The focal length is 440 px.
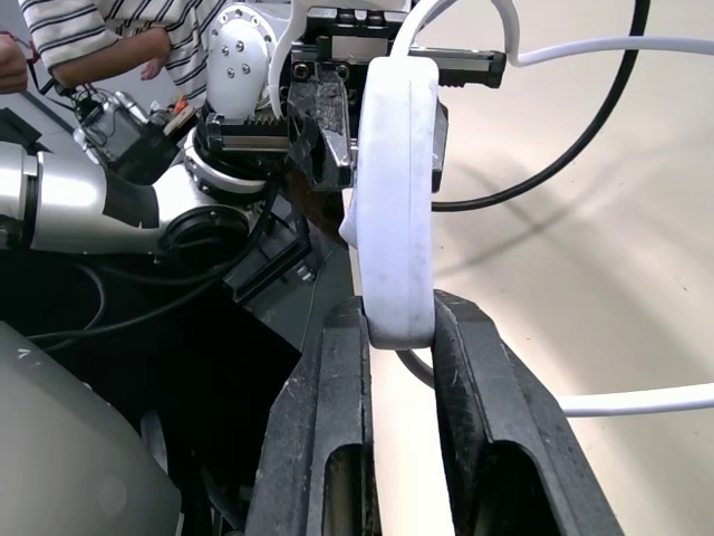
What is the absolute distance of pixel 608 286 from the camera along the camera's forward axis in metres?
0.23

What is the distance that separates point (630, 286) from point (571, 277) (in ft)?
0.10

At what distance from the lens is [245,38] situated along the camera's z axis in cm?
24.8

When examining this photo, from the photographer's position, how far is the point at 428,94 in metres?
0.09

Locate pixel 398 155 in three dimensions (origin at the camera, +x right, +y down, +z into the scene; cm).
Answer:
(0.9, -2.2, 8.8)

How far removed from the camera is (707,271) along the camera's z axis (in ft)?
0.69

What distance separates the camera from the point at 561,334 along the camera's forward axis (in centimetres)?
22.8

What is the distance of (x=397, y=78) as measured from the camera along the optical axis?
0.09 meters

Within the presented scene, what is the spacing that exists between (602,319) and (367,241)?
7.32 inches

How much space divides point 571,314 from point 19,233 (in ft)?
1.12

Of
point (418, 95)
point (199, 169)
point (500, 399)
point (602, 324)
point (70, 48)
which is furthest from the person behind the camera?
point (70, 48)

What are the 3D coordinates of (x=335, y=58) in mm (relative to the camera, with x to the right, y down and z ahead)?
(-6, -83, 174)

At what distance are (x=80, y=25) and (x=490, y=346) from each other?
115.5 cm

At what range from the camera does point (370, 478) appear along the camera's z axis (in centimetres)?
6.4

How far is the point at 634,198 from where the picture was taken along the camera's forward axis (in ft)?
0.83

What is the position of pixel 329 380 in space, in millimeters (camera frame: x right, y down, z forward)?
(-3, 18, 69)

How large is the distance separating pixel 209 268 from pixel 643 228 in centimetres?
29.9

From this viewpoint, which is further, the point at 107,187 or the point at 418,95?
the point at 107,187

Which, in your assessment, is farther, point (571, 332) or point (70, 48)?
point (70, 48)

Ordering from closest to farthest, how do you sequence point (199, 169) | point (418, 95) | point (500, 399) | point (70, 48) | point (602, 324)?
1. point (500, 399)
2. point (418, 95)
3. point (602, 324)
4. point (199, 169)
5. point (70, 48)

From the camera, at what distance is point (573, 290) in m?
0.24

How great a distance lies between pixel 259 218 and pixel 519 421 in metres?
0.31
